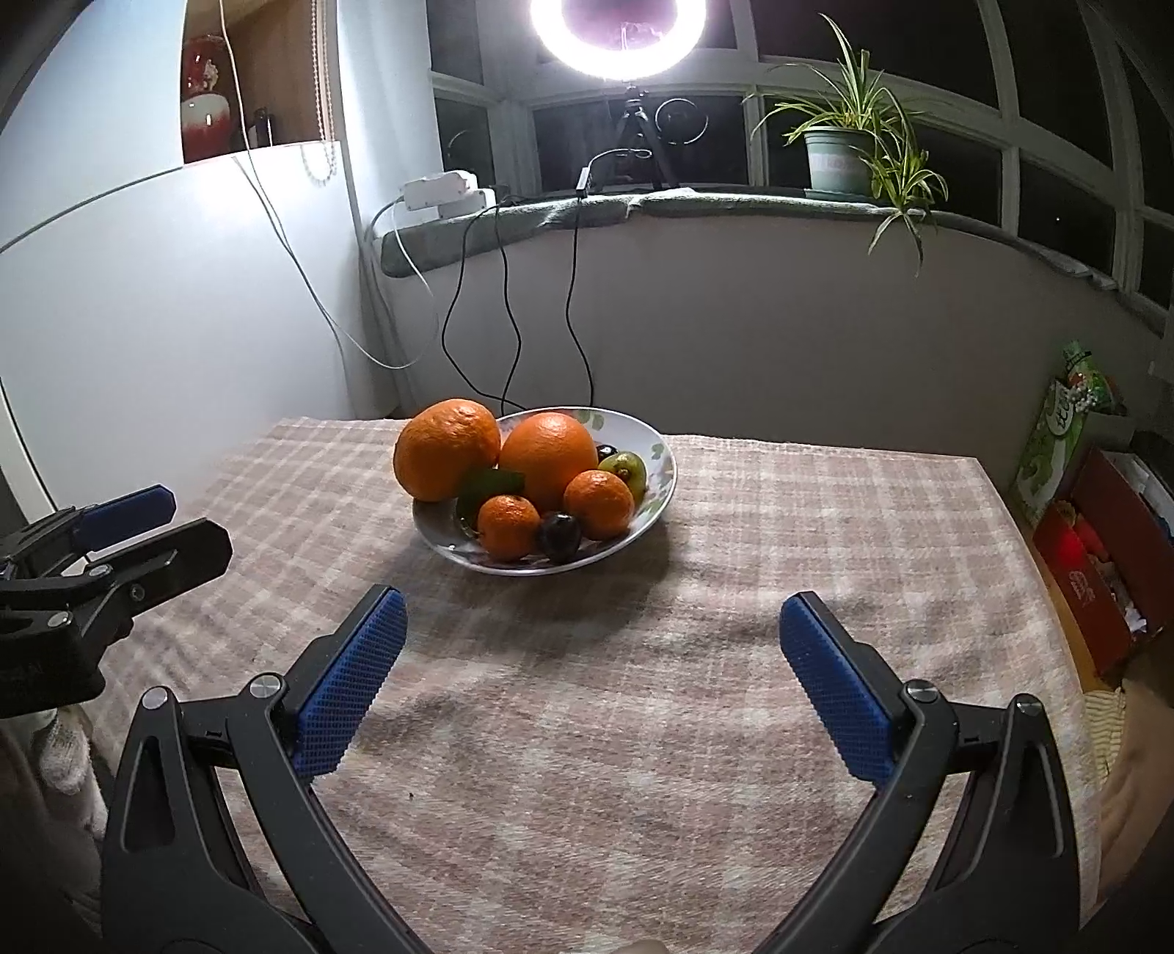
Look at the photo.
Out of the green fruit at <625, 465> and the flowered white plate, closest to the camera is the green fruit.
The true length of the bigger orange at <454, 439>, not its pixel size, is 72 millimeters.
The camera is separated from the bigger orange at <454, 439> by 256 millimeters.
